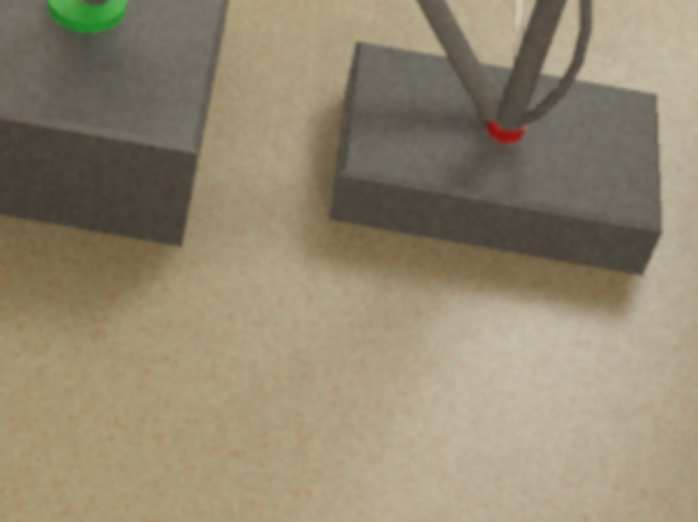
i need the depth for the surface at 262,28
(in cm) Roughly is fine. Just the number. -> 79
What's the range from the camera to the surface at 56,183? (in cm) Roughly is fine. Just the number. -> 68
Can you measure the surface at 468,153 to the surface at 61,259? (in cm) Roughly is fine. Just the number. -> 16
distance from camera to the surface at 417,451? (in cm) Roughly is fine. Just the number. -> 66
